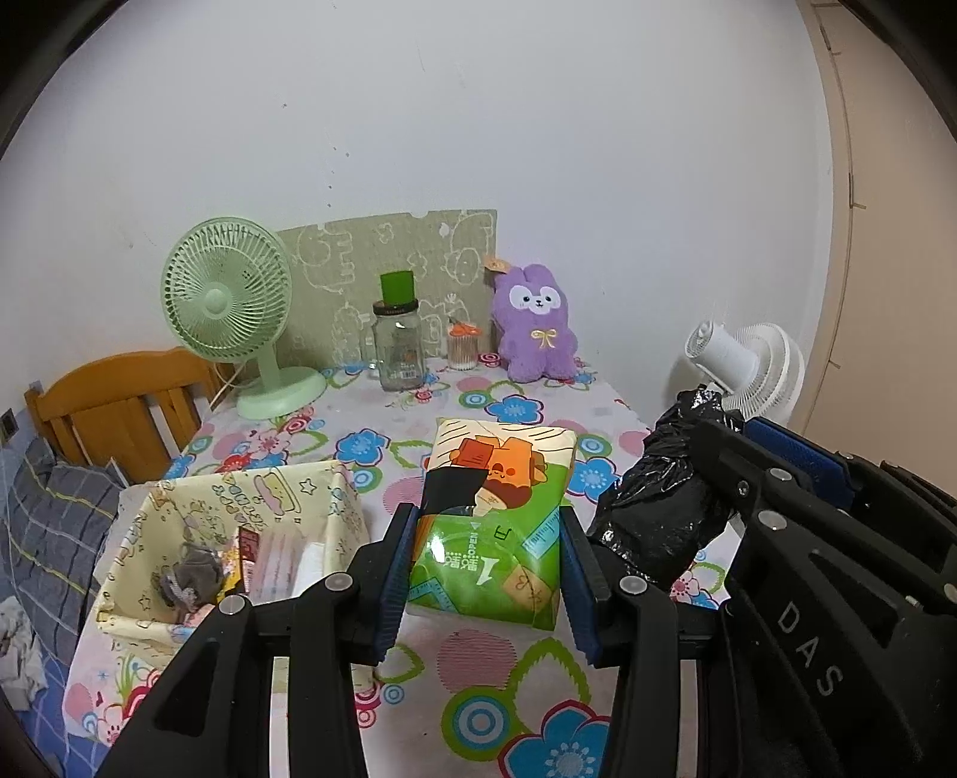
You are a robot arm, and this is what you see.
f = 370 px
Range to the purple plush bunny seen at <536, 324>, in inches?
22.7 in.
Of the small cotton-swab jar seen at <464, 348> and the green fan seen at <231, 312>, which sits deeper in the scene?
The small cotton-swab jar.
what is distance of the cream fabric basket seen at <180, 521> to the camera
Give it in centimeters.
23.8 cm.
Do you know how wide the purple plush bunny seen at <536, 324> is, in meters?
0.128 m.
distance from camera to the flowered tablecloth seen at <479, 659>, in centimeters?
22.1 cm.
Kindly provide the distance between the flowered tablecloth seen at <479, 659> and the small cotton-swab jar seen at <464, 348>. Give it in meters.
0.496 m.
